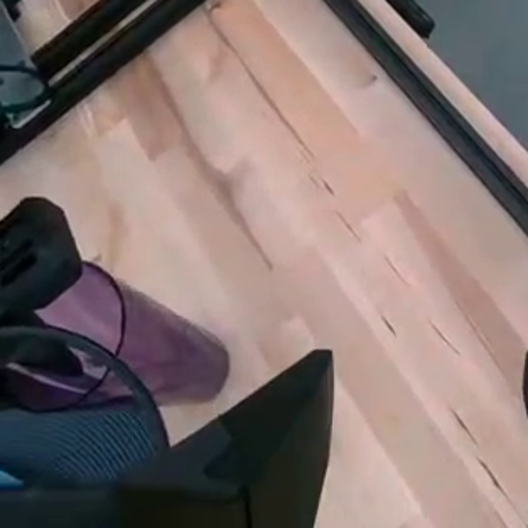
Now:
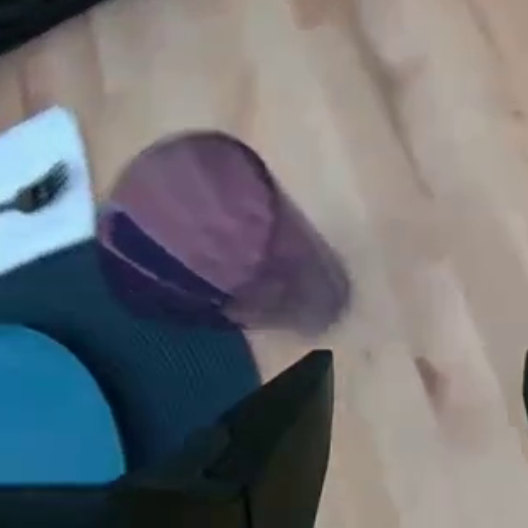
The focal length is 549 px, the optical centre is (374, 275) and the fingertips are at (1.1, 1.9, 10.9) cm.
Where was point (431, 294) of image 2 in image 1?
[290, 346]
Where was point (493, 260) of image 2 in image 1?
[331, 305]
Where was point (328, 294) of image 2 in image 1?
[203, 368]
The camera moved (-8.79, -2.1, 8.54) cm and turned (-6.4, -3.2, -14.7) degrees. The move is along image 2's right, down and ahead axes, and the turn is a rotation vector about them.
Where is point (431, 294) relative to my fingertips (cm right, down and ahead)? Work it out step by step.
In image 1: (290, 346)
Lens distortion: small
Corrected for the turn = (290, 346) rotated by (6.4, 3.2, 14.7) degrees = (314, 265)
Shift in x = 314 - 431 = -117 px
Pixels from centre = 314 - 374 = -60 px
Depth = (focal length * move right - pixels from centre * move ahead) / shift = (549 * (-8.79) - (-60) * 8.54) / (-117) = (-4825.71 - (-512.4)) / (-117) = -4313.31 / (-117) = 36.9 cm
Right of the camera = (x - centre x) * depth / focal length = (431 - 374) * 36.9 / 549 = 3.8 cm
Down from the camera = (y - centre y) * depth / focal length = (294 - 275) * 36.9 / 549 = 1.3 cm
Offset = (right, down, depth) - fingertips = (3.8, 1.3, 36.9) - (1.1, 1.9, 10.9) = (2.7, -0.6, 26.0) cm
Would the fingertips close on that exact spot? no
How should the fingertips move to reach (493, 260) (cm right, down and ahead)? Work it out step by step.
In image 1: (331, 305)
Lens distortion: small
Corrected for the turn = (331, 305) rotated by (6.4, 3.2, 14.7) degrees = (363, 236)
Shift in x = 363 - 493 = -130 px
Pixels from centre = 363 - 374 = -11 px
Depth = (focal length * move right - pixels from centre * move ahead) / shift = (549 * (-8.79) - (-11) * 8.54) / (-130) = (-4825.71 - (-93.94)) / (-130) = -4731.77 / (-130) = 36.4 cm
Right of the camera = (x - centre x) * depth / focal length = (493 - 374) * 36.4 / 549 = 7.9 cm
Down from the camera = (y - centre y) * depth / focal length = (260 - 275) * 36.4 / 549 = -1.0 cm
Offset = (right, down, depth) - fingertips = (7.9, -1.0, 36.4) - (1.1, 1.9, 10.9) = (6.8, -2.9, 25.5) cm
Would the fingertips close on that exact spot? no
